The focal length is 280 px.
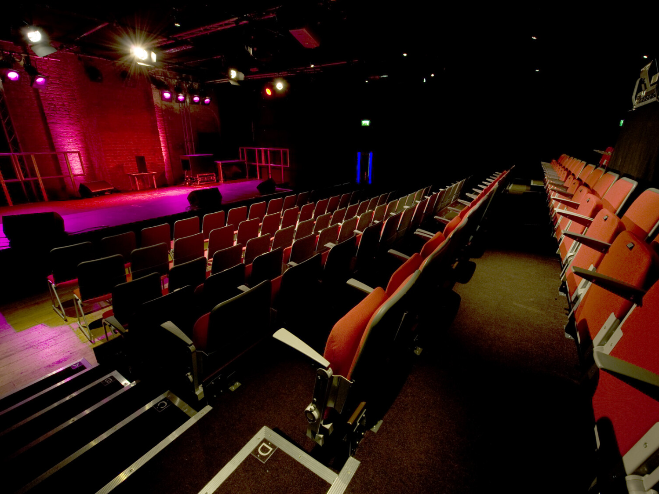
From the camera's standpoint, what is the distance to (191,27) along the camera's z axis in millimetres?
6475

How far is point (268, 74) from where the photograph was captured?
29.9ft

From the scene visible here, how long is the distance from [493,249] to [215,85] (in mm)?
12013

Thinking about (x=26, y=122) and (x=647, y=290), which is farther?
(x=26, y=122)

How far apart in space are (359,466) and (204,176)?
10.9 metres

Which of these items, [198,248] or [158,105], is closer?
[198,248]

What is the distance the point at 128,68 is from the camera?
903 centimetres

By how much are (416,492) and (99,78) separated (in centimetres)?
1163

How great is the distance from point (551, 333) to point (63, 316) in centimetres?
472

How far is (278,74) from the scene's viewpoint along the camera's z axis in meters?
8.85

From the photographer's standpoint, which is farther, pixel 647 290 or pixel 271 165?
pixel 271 165

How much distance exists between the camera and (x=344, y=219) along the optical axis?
4.93 metres

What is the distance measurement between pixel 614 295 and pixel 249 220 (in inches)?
151

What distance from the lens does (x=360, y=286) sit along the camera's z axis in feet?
6.20

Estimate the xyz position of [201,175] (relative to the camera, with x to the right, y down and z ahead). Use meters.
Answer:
(-4.51, -2.54, 10.30)

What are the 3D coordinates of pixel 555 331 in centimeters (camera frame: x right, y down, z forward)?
(185, 69, 222)

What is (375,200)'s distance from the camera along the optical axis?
5.66 m

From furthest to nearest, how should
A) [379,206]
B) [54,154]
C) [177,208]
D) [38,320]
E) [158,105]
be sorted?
[158,105] > [54,154] > [177,208] > [379,206] > [38,320]

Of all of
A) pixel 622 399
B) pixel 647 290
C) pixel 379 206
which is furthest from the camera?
pixel 379 206

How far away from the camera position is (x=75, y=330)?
2.94 meters

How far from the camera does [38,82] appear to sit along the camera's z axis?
276 inches

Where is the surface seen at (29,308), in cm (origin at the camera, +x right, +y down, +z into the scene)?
(-349, 72, 348)

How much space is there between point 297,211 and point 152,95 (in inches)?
341
